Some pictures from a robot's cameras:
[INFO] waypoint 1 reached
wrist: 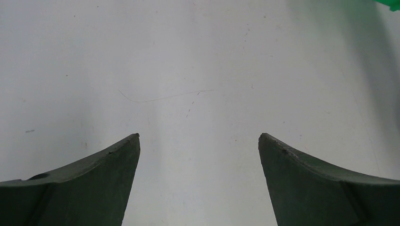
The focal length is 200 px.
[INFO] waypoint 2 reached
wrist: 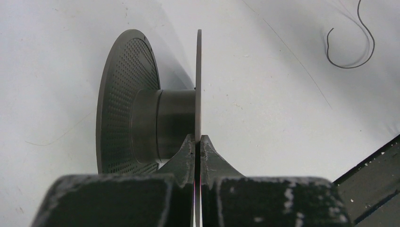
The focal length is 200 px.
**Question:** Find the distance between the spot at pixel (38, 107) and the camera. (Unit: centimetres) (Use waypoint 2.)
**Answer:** Maybe 32.8 cm.

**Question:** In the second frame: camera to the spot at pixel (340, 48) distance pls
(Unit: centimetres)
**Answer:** 33.7 cm from the camera.

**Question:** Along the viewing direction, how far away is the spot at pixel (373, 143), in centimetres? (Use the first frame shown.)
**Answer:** Roughly 37.2 cm.

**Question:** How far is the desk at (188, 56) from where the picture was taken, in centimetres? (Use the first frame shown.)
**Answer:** Its depth is about 37.7 cm.

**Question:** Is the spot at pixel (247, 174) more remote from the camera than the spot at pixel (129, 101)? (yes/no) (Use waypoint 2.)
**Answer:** yes

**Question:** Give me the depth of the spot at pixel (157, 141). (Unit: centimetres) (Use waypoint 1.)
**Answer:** Maybe 34.0 cm.

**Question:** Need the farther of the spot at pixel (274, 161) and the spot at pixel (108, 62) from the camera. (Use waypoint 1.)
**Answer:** My answer is the spot at pixel (108, 62).

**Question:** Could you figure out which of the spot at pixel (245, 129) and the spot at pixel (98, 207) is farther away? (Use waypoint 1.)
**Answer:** The spot at pixel (245, 129) is deeper.

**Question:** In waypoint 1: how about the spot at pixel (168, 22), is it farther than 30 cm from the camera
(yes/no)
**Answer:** yes

